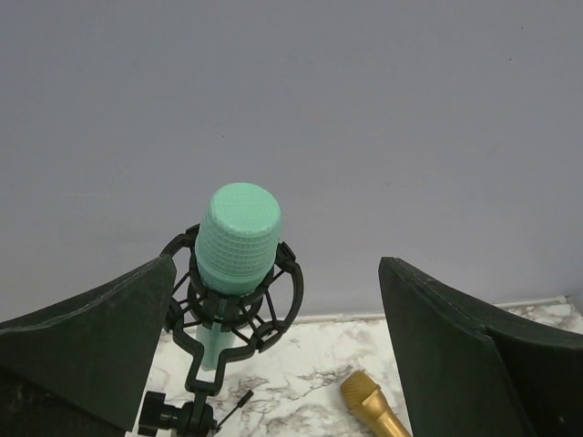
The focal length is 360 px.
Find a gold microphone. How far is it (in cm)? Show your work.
Pixel: (365, 400)
Opposite edges: (359, 419), (386, 401)
Span in pixels = sqrt((386 - 359)^2 + (419 - 401)^2) = 32 px
Real span ≈ 4.1 cm
Depth = focal length * real span / span in pixels = 360 * 4.1 / 32 = 46.1 cm
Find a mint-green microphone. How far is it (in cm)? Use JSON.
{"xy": [235, 246], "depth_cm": 17.6}
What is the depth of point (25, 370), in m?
0.066
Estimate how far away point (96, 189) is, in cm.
27.1
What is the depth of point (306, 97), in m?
0.244
